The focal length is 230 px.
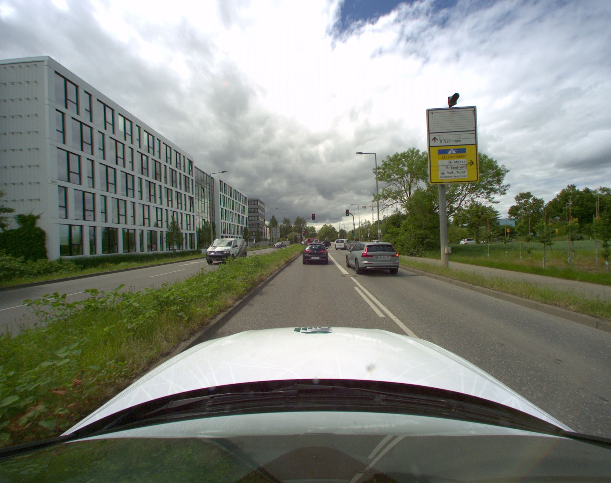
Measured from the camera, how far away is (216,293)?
17.8 feet

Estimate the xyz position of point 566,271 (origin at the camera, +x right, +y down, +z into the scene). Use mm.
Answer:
(12877, 1559, 11450)

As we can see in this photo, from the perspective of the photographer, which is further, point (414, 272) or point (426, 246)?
point (426, 246)

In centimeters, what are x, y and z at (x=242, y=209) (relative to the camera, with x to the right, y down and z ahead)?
(-2237, -1004, 7592)

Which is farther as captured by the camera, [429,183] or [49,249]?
[49,249]

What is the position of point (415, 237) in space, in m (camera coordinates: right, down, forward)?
(12.02, -0.29, 26.01)

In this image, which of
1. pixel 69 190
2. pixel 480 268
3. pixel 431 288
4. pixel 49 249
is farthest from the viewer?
pixel 69 190

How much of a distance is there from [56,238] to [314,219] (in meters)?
33.3

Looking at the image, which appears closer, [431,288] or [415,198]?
[431,288]

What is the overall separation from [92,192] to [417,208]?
34.2 meters

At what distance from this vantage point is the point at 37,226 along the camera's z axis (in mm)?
20554

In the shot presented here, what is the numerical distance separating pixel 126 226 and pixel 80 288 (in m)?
24.8

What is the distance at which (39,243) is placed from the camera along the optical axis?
2022 centimetres

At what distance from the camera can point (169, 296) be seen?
4.10m

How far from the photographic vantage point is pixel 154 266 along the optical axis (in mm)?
16296

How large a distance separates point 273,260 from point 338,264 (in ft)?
13.9

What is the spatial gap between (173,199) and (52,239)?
19.1 meters

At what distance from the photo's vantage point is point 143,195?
104 feet

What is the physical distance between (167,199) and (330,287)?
38571 mm

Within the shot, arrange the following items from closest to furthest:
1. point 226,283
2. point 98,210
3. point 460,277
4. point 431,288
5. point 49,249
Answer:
point 226,283 → point 431,288 → point 460,277 → point 49,249 → point 98,210

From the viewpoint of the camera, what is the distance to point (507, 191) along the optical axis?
25.8m

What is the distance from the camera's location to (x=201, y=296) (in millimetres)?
4890

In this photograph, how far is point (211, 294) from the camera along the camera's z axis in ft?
16.3
